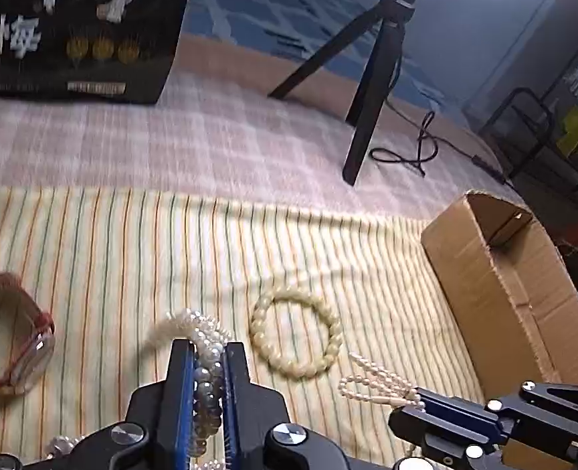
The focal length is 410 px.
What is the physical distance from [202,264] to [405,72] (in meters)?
0.74

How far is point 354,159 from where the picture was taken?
38.7cm

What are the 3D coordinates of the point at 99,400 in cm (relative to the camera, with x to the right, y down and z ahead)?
(-8.5, 7.7, 16.5)

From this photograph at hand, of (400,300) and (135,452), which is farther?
(400,300)

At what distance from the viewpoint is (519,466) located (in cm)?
24.2

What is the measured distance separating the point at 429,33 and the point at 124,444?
2.05 metres

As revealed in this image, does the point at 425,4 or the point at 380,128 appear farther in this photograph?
the point at 425,4

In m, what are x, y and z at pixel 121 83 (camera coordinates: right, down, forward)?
(-0.126, -0.120, 0.287)

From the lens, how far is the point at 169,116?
319 mm

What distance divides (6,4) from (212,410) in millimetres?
289

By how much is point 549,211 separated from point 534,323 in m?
1.84

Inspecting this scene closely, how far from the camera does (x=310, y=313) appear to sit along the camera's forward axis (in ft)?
0.85

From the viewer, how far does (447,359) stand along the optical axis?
29.4 centimetres

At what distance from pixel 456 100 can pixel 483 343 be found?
2110mm

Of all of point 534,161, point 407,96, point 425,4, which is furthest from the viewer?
point 534,161

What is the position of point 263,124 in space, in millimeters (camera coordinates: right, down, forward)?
(-22, -102, 375)

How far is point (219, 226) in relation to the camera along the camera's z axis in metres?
0.27

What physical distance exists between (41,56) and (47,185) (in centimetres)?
10.6

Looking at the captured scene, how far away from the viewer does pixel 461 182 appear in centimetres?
51.9

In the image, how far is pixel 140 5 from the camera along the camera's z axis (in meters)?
0.26

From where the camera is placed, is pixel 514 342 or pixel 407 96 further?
pixel 407 96

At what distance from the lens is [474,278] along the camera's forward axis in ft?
0.99

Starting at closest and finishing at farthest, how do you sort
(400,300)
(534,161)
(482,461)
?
1. (482,461)
2. (400,300)
3. (534,161)
